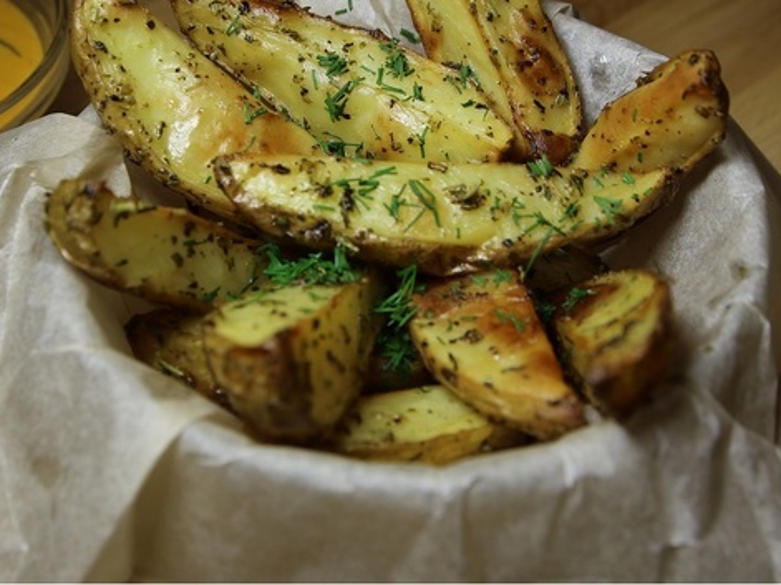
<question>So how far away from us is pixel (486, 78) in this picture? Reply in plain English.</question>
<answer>That's 42.1 cm.</answer>
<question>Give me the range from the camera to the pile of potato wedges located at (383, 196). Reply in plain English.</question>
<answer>The pile of potato wedges located at (383, 196) sits about 37.6 cm away.</answer>
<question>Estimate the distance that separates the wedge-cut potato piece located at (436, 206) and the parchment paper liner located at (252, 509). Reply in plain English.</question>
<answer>That's roughly 7.0 cm.</answer>
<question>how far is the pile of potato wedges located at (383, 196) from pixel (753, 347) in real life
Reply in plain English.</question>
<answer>Approximately 7.6 cm.</answer>
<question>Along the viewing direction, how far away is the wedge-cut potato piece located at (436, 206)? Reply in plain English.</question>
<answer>The depth is 37.5 cm.</answer>
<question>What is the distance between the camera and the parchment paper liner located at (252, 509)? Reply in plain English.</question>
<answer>34.6 cm, roughly.</answer>
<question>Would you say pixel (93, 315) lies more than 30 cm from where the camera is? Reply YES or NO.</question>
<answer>YES</answer>
